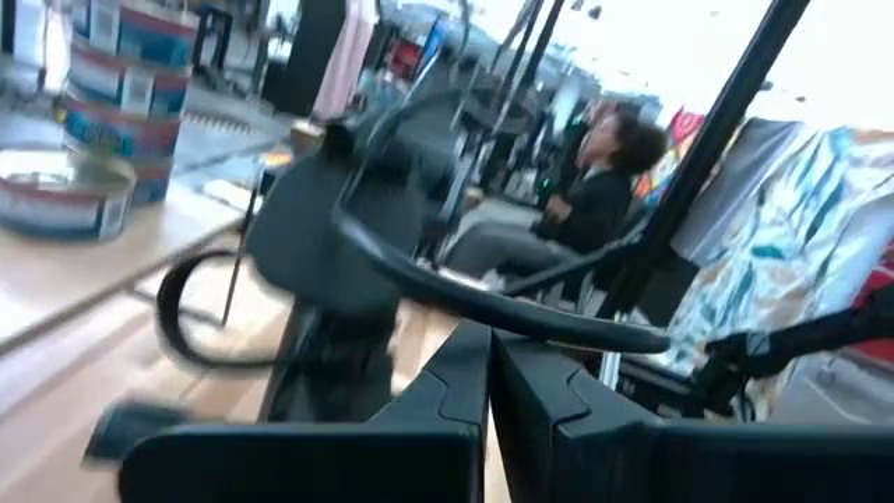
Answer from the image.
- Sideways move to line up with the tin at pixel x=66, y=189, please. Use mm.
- 281 mm to the left
